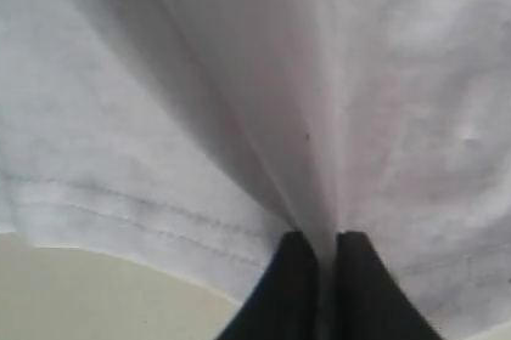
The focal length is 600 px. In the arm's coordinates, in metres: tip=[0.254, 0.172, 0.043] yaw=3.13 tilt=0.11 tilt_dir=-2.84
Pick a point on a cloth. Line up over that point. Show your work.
Cloth: at (434, 49)
Where the gripper would land: (306, 179)
Error right in the picture ≈ 0.032 m
Error up in the picture ≈ 0.037 m
Picture right, in the arm's axes = (cos(yaw), sin(yaw)) = (cos(3.13), sin(3.13)) = (-1.000, 0.012)
Picture up, in the arm's axes = (-sin(yaw), cos(yaw)) = (-0.012, -1.000)
Move = error right · picture right + error up · picture up = 0.032 · (-1.000, 0.012) + 0.037 · (-0.012, -1.000) = (-0.032, -0.037) m
Goal = tip + move = (0.254, 0.172) + (-0.032, -0.037) = (0.222, 0.135) m
Distance to move = √((-0.032)² + (-0.037)²) = 0.049 m
Lined up before the move (within 0.02 m)? 0.049 ≥ 0.02, so no
